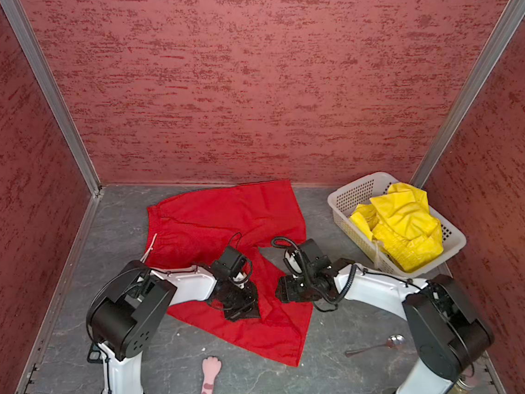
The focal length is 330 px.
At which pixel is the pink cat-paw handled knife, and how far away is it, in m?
(211, 366), 0.813 m
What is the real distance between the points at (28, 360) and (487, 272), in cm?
125.5
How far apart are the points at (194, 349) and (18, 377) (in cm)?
45.6
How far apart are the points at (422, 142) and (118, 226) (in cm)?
106.6
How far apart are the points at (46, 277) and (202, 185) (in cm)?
59.4
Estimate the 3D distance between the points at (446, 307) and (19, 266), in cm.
94.4
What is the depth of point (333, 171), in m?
1.22
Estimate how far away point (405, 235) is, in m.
0.97
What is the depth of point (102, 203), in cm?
119.7
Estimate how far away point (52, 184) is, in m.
1.00
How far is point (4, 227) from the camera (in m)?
0.80
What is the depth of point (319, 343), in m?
0.88
